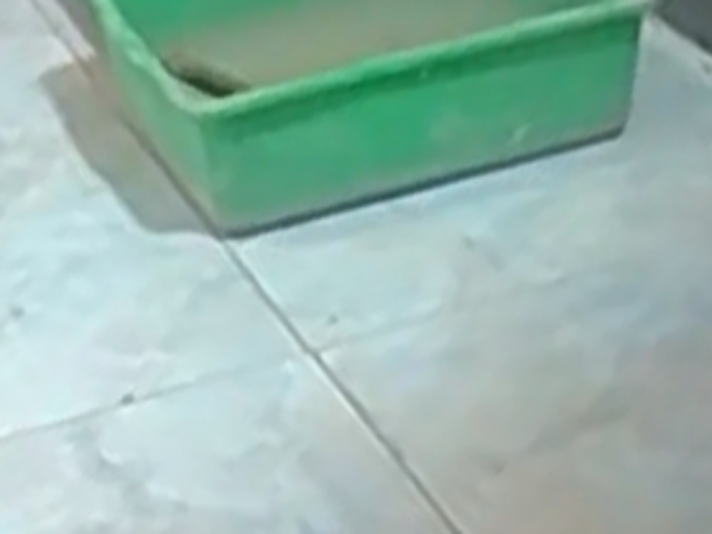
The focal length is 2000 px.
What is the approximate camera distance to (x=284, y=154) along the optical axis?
5.043ft

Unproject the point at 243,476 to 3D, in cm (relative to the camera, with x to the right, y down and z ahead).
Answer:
(-6.9, 12.9, 122.6)

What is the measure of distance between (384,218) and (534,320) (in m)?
0.195

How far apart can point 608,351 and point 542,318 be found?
0.192 ft

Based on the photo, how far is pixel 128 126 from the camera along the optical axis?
1621 mm

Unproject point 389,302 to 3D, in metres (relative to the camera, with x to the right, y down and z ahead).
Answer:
(0.023, 0.025, 1.418)

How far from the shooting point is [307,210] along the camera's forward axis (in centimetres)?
150.3

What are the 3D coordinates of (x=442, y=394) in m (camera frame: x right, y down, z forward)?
(0.055, 0.081, 1.279)

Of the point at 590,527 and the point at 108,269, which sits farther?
the point at 108,269

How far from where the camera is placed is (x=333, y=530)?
45.87 inches

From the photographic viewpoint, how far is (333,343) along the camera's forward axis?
52.76 inches

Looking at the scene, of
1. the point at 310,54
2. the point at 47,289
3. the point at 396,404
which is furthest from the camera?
the point at 310,54

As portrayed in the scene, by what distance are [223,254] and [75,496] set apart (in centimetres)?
28.6

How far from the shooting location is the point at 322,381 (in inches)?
51.20

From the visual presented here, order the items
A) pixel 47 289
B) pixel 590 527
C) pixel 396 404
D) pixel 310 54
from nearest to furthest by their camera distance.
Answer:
1. pixel 590 527
2. pixel 396 404
3. pixel 47 289
4. pixel 310 54

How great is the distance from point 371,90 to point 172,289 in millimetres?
264

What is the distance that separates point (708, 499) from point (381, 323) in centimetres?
35.1

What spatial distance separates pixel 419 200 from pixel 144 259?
207mm

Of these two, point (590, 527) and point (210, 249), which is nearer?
point (590, 527)

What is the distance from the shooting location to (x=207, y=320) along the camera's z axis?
4.468ft

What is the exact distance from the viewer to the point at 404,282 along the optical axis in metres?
1.424

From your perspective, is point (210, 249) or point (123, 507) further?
point (210, 249)

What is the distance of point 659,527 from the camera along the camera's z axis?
1.142 metres
